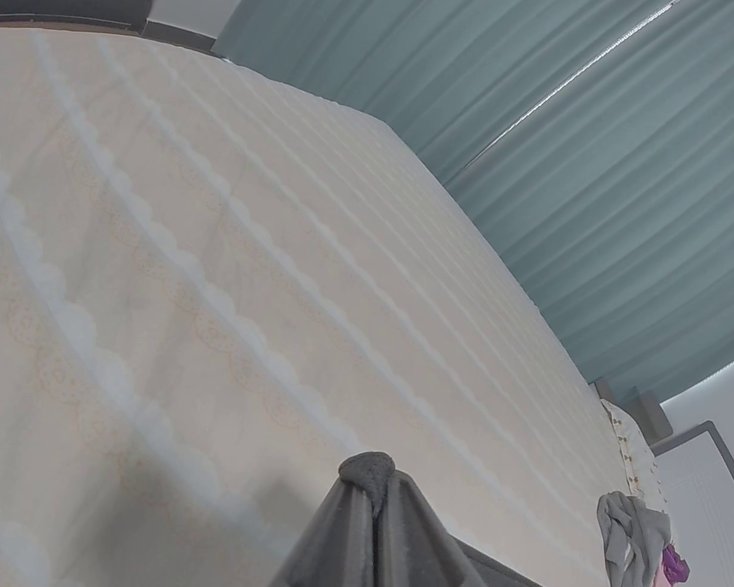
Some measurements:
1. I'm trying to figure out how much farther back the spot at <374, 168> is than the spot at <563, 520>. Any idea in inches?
Roughly 10.9 inches.
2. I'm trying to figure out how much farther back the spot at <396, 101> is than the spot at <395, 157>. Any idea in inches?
Roughly 22.6 inches.
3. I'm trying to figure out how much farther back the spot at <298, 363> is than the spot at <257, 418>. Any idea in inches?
Roughly 1.6 inches.
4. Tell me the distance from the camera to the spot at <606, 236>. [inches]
Roughly 47.5 inches.
